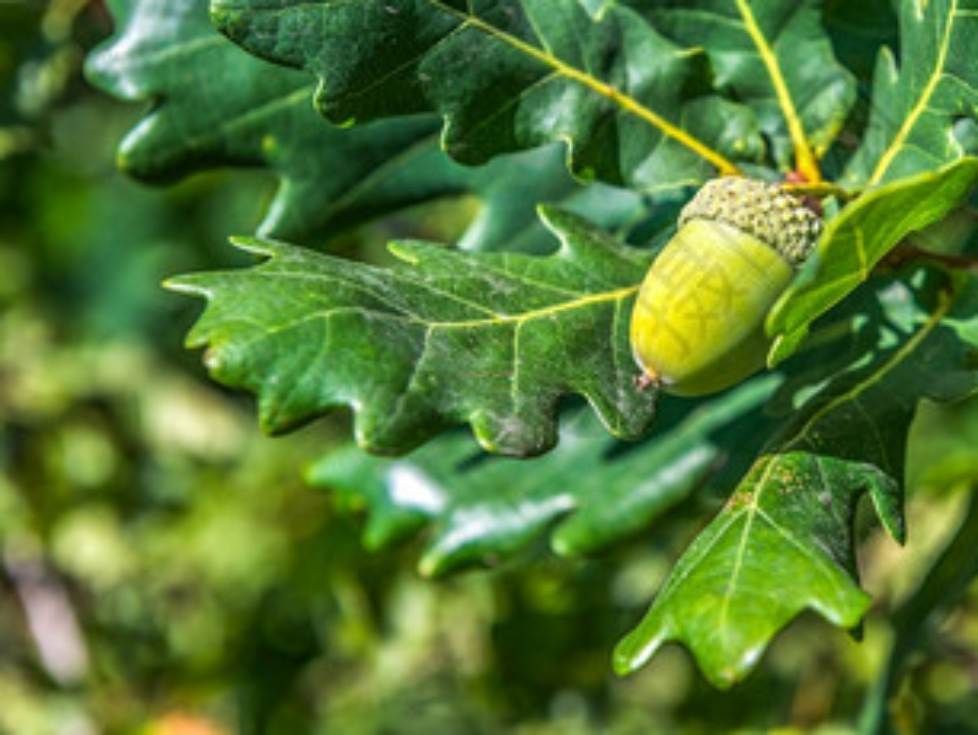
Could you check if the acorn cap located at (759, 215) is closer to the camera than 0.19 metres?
no
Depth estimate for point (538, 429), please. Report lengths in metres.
0.306 metres
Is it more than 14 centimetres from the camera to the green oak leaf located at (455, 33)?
yes
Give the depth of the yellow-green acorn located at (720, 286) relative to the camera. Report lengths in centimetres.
31.5 centimetres
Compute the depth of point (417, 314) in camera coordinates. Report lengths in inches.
12.1 inches
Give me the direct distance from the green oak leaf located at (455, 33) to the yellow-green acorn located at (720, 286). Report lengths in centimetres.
5.0 centimetres
